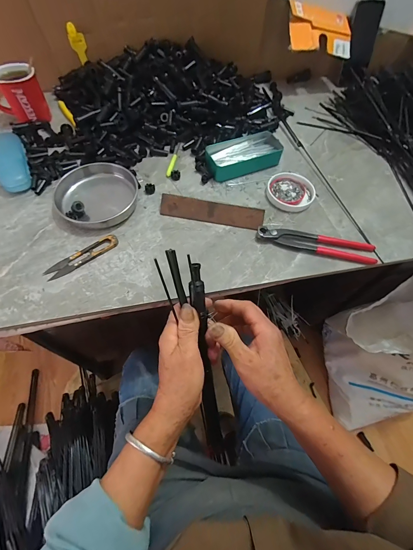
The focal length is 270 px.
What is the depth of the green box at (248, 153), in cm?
53.8
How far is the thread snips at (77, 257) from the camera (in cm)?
41.5
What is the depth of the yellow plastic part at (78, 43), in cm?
58.4
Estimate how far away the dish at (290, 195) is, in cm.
50.5
